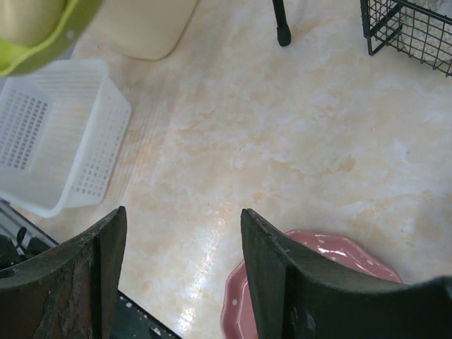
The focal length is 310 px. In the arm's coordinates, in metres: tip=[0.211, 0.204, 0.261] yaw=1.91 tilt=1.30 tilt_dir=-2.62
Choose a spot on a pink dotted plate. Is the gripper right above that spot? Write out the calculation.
Pink dotted plate: at (333, 246)
Where the gripper would land: (304, 257)
Gap right in the picture: about 0.034 m
Gap up in the picture: about 0.008 m
Picture right, in the arm's axes = (cos(yaw), sin(yaw)) = (cos(1.91), sin(1.91)) = (-0.333, 0.943)
Picture up, in the arm's axes = (-sin(yaw), cos(yaw)) = (-0.943, -0.333)
Move = gap right * picture right + gap up * picture up = 0.034 * (-0.333, 0.943) + 0.008 * (-0.943, -0.333) = (-0.019, 0.029) m
New position = tip + move = (0.211, 0.204) + (-0.019, 0.029) = (0.192, 0.233) m
Length of the move = sqrt((-0.019)^2 + 0.029^2) = 0.035 m
Lined up (within 0.02 m)? 0.035 >= 0.02, so no
